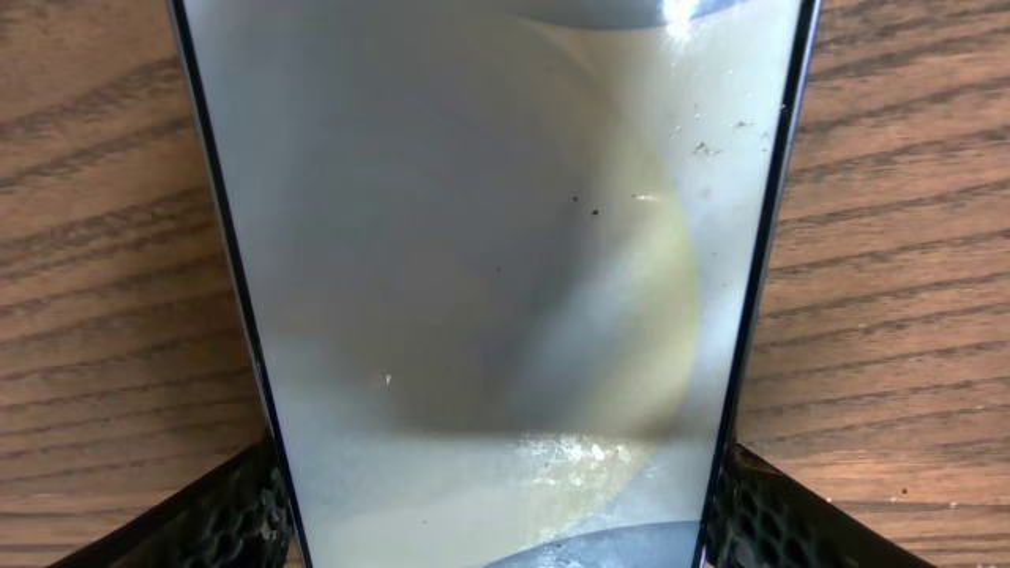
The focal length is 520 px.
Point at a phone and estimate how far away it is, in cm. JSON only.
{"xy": [499, 163], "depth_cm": 6.4}
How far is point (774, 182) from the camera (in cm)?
6.4
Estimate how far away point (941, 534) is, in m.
0.103
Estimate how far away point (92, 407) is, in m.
0.095
